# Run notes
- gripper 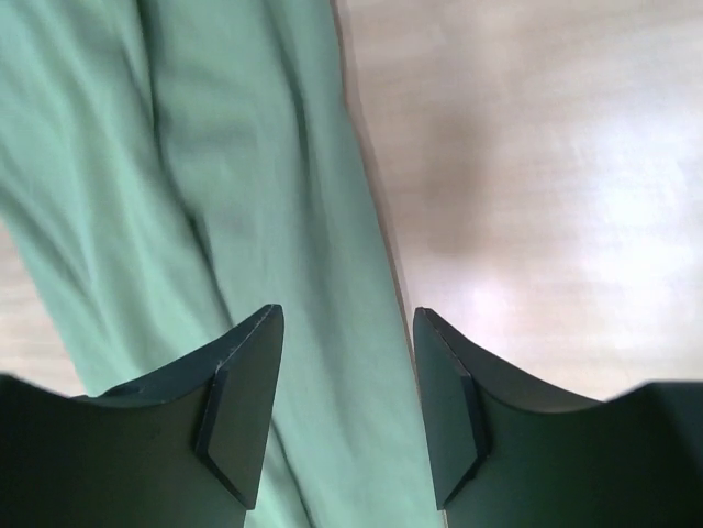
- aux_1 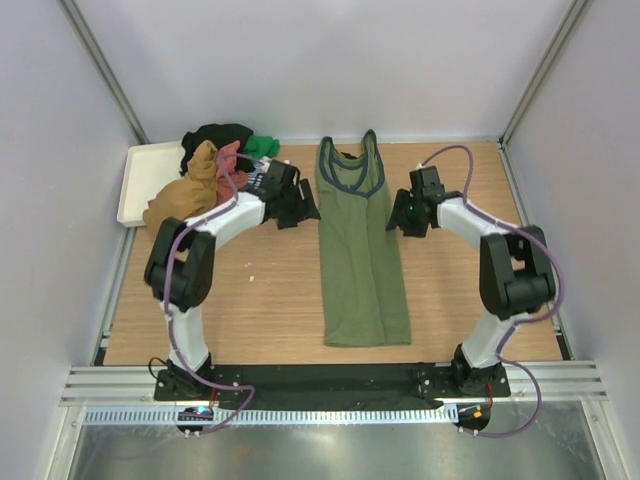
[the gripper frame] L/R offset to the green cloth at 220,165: Left by 5.5 cm.
